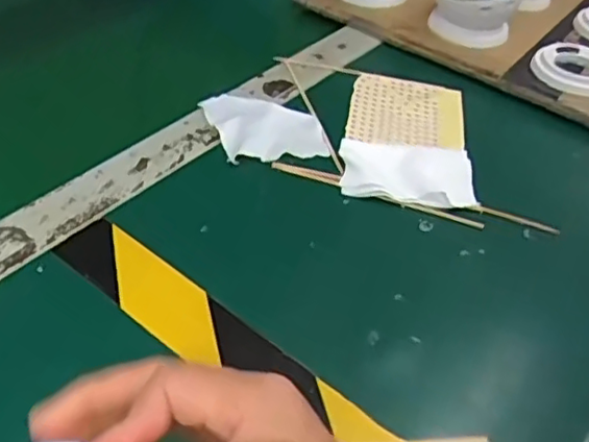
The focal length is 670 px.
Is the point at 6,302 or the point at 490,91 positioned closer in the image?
the point at 6,302

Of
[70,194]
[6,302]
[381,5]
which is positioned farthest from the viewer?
[381,5]

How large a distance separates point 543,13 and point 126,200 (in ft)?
1.62

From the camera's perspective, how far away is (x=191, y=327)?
0.36m

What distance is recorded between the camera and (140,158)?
464 mm

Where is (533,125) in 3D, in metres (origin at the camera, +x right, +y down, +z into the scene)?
(0.197, -0.079, 0.544)

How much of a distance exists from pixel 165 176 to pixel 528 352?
411 millimetres

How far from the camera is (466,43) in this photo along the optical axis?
615mm

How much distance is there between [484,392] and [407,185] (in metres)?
0.34

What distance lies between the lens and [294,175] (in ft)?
1.53

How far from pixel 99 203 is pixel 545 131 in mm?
350

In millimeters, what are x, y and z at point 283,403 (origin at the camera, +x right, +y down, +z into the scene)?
(-4, 63, 235)

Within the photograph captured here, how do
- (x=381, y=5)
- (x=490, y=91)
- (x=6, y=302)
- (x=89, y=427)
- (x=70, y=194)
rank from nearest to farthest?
(x=89, y=427) → (x=6, y=302) → (x=70, y=194) → (x=490, y=91) → (x=381, y=5)

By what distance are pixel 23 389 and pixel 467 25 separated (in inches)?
18.38

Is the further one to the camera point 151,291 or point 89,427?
point 151,291

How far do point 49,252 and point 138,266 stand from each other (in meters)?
0.05

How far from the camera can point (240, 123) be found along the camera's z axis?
0.48 m

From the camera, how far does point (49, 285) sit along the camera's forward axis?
37.9cm

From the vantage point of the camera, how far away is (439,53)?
1.953 ft

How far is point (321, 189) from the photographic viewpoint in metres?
0.46

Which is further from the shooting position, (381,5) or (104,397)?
(381,5)

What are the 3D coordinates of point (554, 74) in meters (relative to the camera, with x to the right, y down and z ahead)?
(0.221, -0.125, 0.560)

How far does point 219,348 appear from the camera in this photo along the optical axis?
14.04 inches
